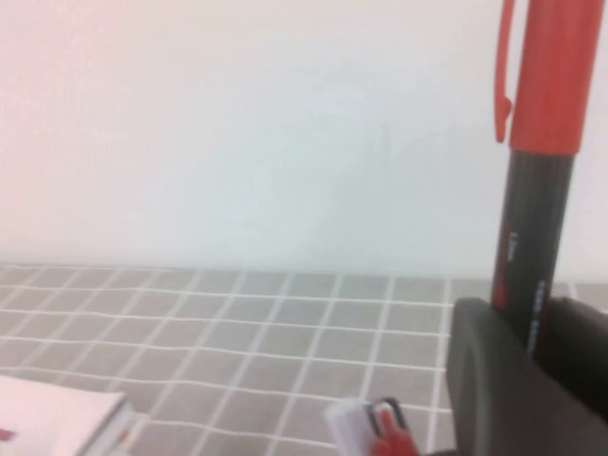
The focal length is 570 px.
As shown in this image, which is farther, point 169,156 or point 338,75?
point 169,156

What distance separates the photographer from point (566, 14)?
0.109 m

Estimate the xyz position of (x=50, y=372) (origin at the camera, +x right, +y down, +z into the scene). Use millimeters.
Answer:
(-210, 119, 496)

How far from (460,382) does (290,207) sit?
0.448 metres

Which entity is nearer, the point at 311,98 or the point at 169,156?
the point at 311,98

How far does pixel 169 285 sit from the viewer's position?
0.601 m

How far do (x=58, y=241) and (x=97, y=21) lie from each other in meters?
0.263

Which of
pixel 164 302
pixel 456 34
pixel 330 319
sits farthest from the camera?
pixel 164 302

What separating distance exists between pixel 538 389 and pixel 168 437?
0.364 metres

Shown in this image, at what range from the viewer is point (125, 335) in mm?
529

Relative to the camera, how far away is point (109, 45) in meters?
0.525

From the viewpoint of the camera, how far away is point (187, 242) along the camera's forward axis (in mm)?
608

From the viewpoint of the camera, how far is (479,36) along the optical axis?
43.4cm

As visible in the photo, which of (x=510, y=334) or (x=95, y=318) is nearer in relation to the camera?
(x=510, y=334)

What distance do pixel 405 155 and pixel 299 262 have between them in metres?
0.157

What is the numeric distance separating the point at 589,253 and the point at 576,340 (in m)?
0.429

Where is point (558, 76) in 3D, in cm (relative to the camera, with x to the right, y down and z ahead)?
(5.0, -3.0, 11.1)

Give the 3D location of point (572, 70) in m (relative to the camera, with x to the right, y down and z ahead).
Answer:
(0.053, -0.031, 0.111)

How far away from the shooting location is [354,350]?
458 millimetres

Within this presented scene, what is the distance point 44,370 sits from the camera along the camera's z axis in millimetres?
499

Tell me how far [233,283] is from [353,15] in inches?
11.03

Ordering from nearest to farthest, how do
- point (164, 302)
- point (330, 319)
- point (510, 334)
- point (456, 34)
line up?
point (510, 334) → point (456, 34) → point (330, 319) → point (164, 302)

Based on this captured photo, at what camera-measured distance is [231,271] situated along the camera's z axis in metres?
0.607
